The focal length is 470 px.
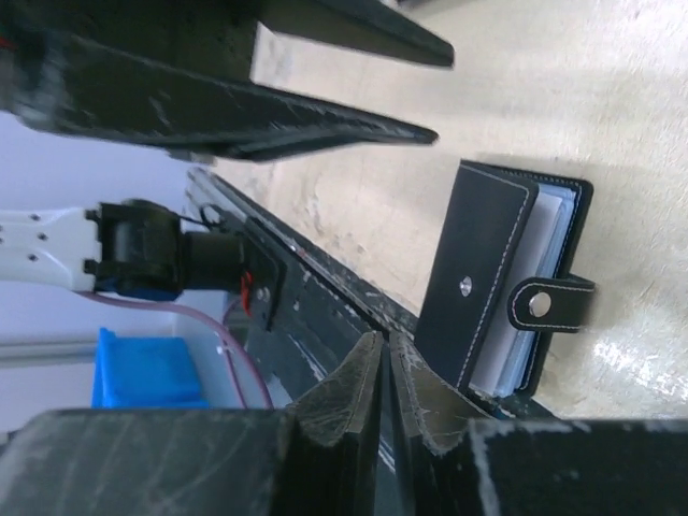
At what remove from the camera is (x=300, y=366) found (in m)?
0.401

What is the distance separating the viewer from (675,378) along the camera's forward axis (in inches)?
6.22

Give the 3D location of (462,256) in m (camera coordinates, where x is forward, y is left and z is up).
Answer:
(0.210, -0.054, 0.001)

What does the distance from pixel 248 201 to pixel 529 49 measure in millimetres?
389

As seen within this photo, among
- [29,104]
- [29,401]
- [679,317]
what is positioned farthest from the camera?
[29,401]

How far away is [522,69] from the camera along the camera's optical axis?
0.224 meters

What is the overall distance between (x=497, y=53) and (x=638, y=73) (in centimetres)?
8.1

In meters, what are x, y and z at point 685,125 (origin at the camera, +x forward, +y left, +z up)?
(0.159, -0.125, 0.049)

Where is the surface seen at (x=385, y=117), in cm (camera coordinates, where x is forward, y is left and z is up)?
(15.8, -1.4, 4.7)

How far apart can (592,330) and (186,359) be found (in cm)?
61.5

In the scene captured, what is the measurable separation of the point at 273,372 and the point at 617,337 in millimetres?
331

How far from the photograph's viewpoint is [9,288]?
0.690 meters

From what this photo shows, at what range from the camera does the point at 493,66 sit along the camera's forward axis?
24.1 centimetres

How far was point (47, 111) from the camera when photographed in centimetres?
10.9

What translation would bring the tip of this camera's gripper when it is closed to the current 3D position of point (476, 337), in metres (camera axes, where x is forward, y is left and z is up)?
(0.043, -0.043, -0.005)

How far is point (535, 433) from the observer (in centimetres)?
3.1

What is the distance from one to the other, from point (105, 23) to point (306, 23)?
64 mm

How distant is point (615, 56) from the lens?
0.183 meters

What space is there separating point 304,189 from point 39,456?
1.317 feet

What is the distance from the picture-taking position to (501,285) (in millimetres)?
183

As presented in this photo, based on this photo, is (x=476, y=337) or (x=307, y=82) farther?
(x=307, y=82)

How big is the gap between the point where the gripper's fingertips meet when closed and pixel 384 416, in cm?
17.1

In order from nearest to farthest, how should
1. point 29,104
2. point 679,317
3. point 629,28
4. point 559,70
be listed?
1. point 29,104
2. point 679,317
3. point 629,28
4. point 559,70

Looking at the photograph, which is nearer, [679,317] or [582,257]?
[679,317]

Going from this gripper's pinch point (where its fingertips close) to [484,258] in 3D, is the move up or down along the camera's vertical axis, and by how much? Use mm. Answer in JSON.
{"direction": "up", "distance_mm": 28}

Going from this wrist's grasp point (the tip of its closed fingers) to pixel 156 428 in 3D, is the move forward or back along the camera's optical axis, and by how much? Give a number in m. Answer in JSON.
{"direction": "back", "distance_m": 0.113}

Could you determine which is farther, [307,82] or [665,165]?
[307,82]
